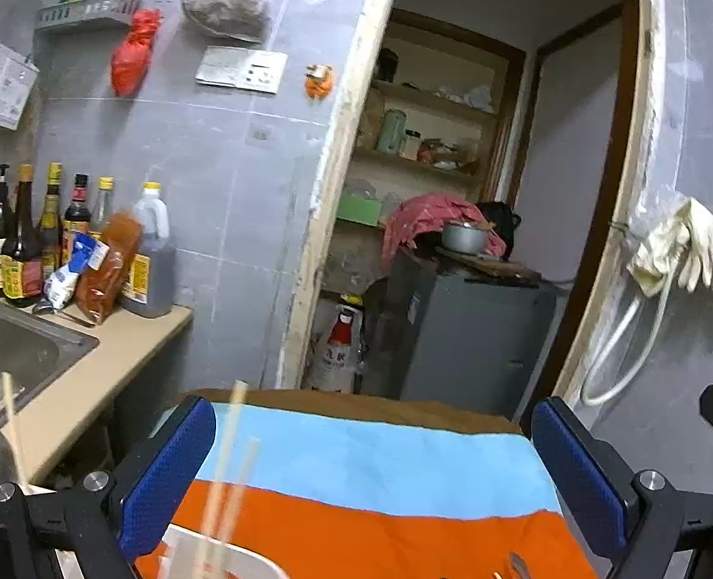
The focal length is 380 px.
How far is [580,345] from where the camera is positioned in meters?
0.86

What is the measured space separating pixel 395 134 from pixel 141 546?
205.5cm

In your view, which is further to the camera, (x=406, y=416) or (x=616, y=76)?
(x=616, y=76)

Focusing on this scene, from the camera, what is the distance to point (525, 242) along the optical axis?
160.7 cm

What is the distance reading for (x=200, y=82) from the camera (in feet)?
2.09

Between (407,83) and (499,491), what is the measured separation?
2021 mm

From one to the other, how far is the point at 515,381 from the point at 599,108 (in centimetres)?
108.4

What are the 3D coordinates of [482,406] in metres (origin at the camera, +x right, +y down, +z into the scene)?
(0.457, 0.428, 1.296)

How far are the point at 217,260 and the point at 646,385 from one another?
40.46 inches

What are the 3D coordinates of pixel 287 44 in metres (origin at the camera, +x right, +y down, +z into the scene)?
(-0.139, -0.478, 0.629)

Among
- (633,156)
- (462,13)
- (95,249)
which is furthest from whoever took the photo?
(462,13)

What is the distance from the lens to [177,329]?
67.8 centimetres

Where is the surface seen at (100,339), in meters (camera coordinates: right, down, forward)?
(-0.430, 0.083, 0.536)

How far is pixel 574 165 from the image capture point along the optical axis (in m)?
1.27

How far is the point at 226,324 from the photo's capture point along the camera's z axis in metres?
0.77

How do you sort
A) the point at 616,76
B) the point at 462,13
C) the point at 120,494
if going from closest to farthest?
the point at 120,494 < the point at 616,76 < the point at 462,13

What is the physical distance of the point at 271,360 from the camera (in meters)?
0.80

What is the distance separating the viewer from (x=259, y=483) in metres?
0.35

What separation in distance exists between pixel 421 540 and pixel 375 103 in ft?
6.51

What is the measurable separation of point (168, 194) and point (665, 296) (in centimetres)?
106.9

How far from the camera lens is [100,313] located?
1.920 ft

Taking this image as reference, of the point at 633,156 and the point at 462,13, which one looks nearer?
the point at 633,156

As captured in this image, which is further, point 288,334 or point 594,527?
point 288,334
